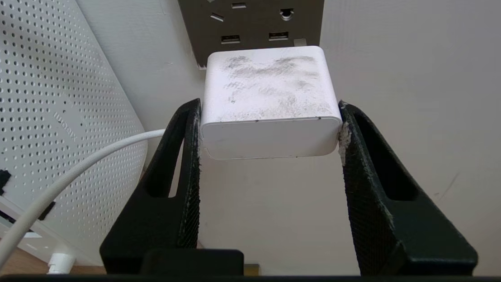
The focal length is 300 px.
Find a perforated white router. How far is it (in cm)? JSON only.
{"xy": [43, 109], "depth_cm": 15.9}
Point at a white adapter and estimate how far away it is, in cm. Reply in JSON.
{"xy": [271, 115], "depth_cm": 11.7}
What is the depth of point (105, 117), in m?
0.215
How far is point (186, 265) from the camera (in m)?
0.062
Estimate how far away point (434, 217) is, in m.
0.078
